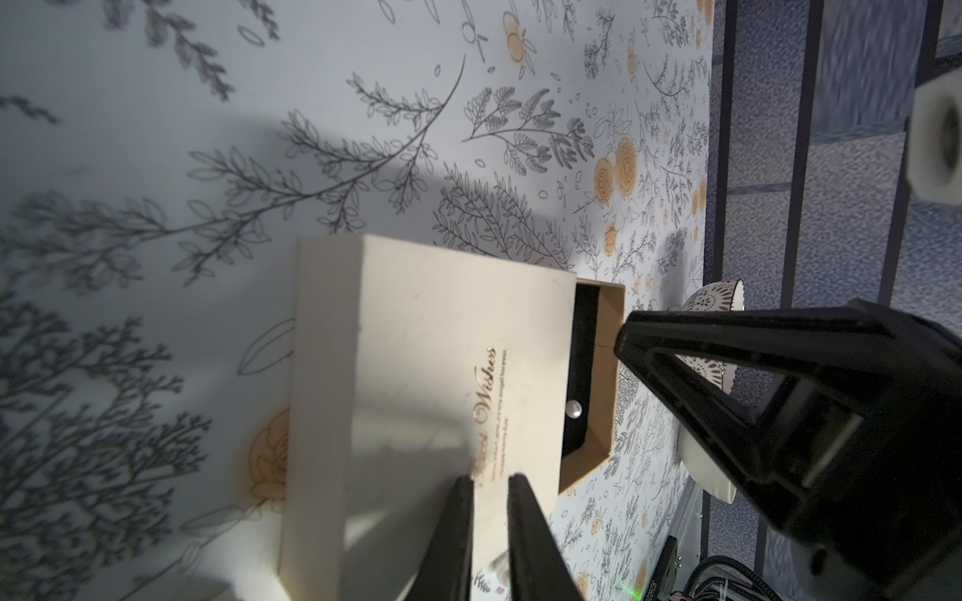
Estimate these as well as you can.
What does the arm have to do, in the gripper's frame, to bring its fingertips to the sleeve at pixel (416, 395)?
left 2 cm, up 3 cm, back 0 cm

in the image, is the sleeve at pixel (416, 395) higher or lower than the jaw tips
higher

